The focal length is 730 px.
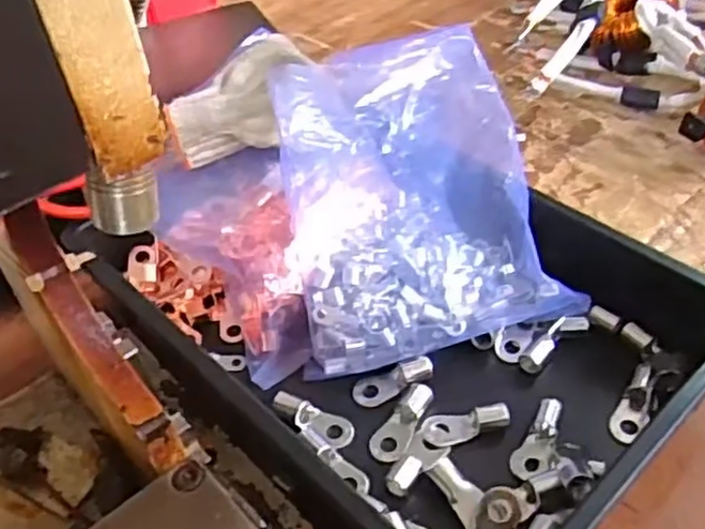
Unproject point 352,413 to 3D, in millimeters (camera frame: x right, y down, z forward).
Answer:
(0, 90, 438)

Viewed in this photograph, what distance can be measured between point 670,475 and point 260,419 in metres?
0.229

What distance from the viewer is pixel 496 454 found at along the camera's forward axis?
0.412 m

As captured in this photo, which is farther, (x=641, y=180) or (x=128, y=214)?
(x=641, y=180)

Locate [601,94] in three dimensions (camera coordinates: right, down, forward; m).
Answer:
(0.231, -0.157, 0.669)

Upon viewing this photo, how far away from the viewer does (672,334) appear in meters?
0.446

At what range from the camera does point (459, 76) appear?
501 millimetres

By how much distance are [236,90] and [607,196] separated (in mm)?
297

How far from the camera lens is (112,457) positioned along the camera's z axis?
1.291 feet

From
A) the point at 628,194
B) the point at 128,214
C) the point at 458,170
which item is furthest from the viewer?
the point at 628,194

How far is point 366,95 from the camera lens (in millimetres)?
468

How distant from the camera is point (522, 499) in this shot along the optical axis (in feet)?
1.290

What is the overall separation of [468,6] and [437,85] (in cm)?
35.8

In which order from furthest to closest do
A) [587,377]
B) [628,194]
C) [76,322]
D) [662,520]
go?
[628,194], [587,377], [662,520], [76,322]

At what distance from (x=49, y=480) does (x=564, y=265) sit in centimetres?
34.2

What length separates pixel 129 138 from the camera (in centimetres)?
14.6

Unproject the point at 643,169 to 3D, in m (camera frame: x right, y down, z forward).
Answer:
(0.238, -0.077, 0.590)

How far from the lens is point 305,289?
458 millimetres

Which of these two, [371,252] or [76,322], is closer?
[76,322]

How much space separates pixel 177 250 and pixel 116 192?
249mm

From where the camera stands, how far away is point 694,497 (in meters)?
0.392

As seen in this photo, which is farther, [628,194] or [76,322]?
[628,194]
